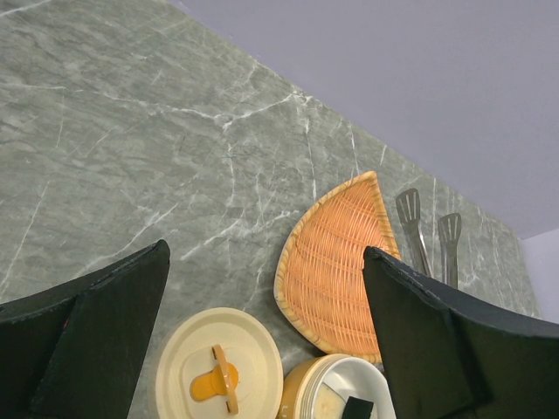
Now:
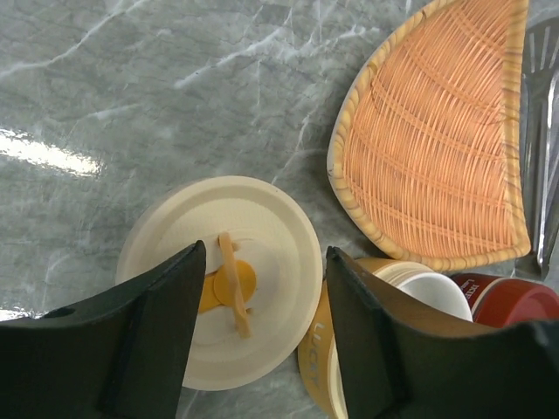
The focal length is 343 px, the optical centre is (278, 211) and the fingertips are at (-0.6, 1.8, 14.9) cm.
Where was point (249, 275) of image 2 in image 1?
[233, 372]
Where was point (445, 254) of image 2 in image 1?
[371, 351]
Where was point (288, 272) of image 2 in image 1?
[260, 371]
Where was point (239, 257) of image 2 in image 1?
[227, 359]
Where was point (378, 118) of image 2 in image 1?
[305, 263]
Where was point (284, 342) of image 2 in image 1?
out of view
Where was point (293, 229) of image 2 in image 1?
[260, 341]
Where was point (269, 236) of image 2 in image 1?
[245, 346]
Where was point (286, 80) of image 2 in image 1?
[245, 248]
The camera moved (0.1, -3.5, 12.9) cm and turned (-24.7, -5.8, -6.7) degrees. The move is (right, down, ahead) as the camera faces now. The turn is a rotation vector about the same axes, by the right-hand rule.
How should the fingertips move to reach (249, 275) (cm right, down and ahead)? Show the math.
Same point in image 1: (233, 372)
Lens distortion: small
Without the rotation = (233, 372) rotated by (24.7, 5.8, 6.7) degrees = (263, 210)
Parallax in y = 210 - 275 = -65 px
Pixels from centre = 210 - 211 = -1 px
Depth = (focal length * move down - pixels from centre * move ahead) / parallax = (343 * (-3.5) - (-1) * 12.9) / (-65) = (-1200.5 - (-12.9)) / (-65) = -1187.6 / (-65) = 18.3 cm
Right of the camera = (x - centre x) * depth / focal length = (249 - 278) * 18.3 / 343 = -1.5 cm
Down from the camera = (y - centre y) * depth / focal length = (275 - 211) * 18.3 / 343 = 3.4 cm
Offset = (right, down, depth) - fingertips = (-1.5, 3.4, 18.3) - (-0.6, 1.8, 14.9) = (-0.9, 1.6, 3.4) cm
If I closed now, would that point be between the fingertips? no
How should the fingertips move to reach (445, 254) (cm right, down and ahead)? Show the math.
Same point in image 1: (371, 351)
Lens distortion: small
Without the rotation = (371, 351) rotated by (24.7, 5.8, 6.7) degrees = (393, 209)
Parallax in x = 393 - 445 = -52 px
Pixels from centre = 393 - 278 = 115 px
Depth = (focal length * move right - pixels from centre * move ahead) / parallax = (343 * 0.1 - 115 * 12.9) / (-52) = (34.3 - 1483.5) / (-52) = -1449.2 / (-52) = 27.9 cm
Right of the camera ~ 13.8 cm
Down from the camera ~ 3.5 cm
Offset = (right, down, depth) - fingertips = (13.8, 3.5, 27.9) - (-0.6, 1.8, 14.9) = (14.4, 1.7, 13.0) cm
If I closed now, would that point be between the fingertips? no
